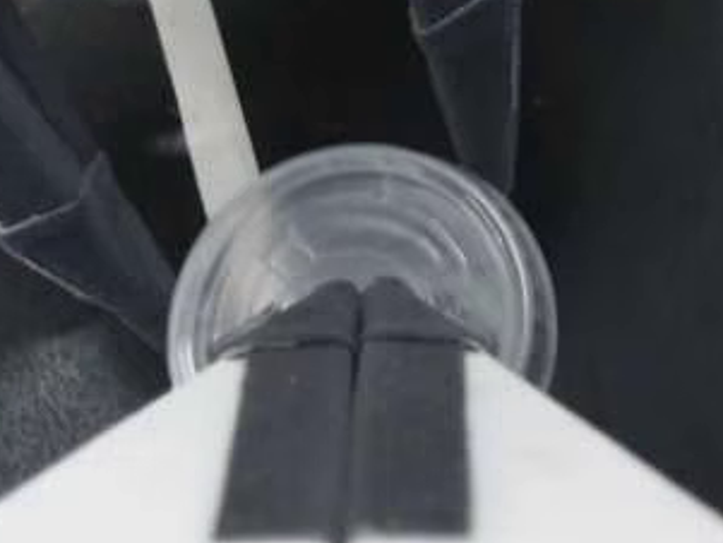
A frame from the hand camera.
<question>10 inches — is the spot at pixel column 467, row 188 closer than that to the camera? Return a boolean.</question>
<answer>True</answer>
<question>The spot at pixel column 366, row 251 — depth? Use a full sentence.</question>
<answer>From the viewpoint of this photo, the spot at pixel column 366, row 251 is 6.4 inches away.</answer>
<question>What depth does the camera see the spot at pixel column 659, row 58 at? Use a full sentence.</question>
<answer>The distance from the camera to the spot at pixel column 659, row 58 is 8.5 inches.</answer>
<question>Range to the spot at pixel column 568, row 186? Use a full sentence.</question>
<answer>In this image, the depth of the spot at pixel column 568, row 186 is roughly 8.4 inches.</answer>
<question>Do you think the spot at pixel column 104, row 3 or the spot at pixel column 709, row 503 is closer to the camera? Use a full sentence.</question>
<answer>Of the spot at pixel column 104, row 3 and the spot at pixel column 709, row 503, the one in front from the camera's view is the spot at pixel column 709, row 503.</answer>
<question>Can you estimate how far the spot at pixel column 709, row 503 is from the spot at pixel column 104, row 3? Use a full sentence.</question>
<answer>The segment joining the spot at pixel column 104, row 3 and the spot at pixel column 709, row 503 has a length of 4.8 inches.</answer>
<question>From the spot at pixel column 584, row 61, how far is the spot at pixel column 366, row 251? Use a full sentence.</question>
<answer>The distance separating the spot at pixel column 584, row 61 and the spot at pixel column 366, row 251 is roughly 2.7 inches.</answer>
